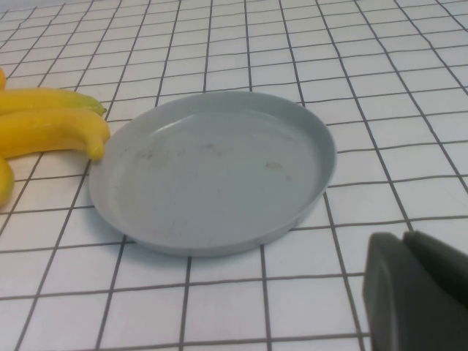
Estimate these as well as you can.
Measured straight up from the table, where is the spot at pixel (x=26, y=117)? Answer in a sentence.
Measured up from the table, the spot at pixel (x=26, y=117) is at 3.7 cm.
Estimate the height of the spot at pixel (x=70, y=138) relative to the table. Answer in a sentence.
The spot at pixel (x=70, y=138) is 2.5 cm above the table.
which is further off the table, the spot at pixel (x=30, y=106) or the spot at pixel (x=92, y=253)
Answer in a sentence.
The one that's higher is the spot at pixel (x=30, y=106).
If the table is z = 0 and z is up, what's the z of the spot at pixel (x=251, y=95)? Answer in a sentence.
Relative to the table, the height of the spot at pixel (x=251, y=95) is 1.8 cm.
